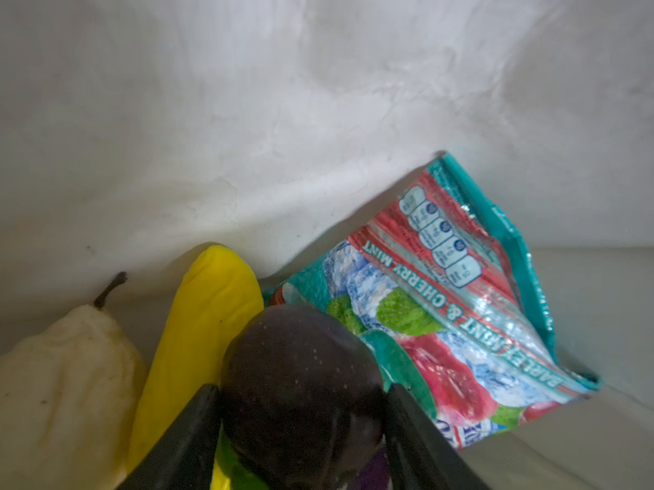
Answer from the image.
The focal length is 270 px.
How far into the scene is the pale pear seen at <38, 390>, counting from the camera?
Answer: roughly 8.7 cm
Can you measure the dark purple fruit seen at <302, 373> to the yellow fruit seen at <204, 331>?
Answer: roughly 4.0 cm
Could you figure out which of the yellow fruit seen at <204, 331> and the point at <210, 103> is farther away?
Answer: the yellow fruit seen at <204, 331>
